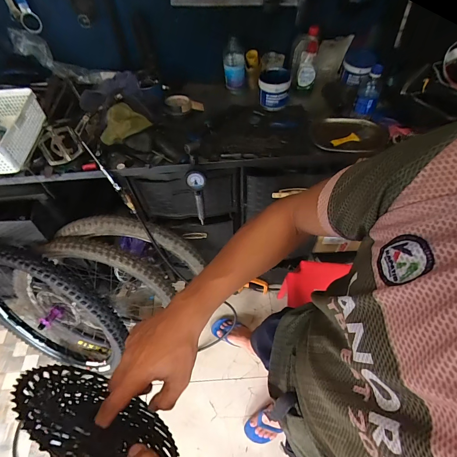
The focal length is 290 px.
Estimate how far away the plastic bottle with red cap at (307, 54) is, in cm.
95.0
